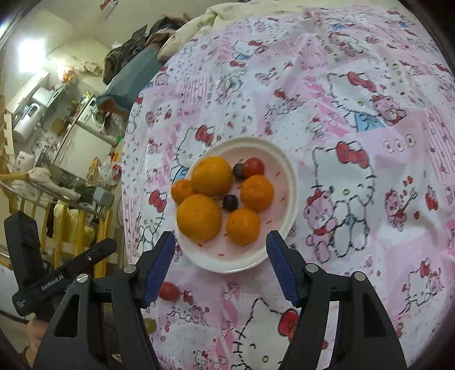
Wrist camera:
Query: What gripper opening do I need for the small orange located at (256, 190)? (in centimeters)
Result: 4.1 centimeters
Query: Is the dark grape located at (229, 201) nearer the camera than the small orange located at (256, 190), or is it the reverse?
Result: the small orange
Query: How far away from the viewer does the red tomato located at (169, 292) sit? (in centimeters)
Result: 22.8 centimeters
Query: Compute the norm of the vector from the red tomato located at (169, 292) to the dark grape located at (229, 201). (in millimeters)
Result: 168 millimeters
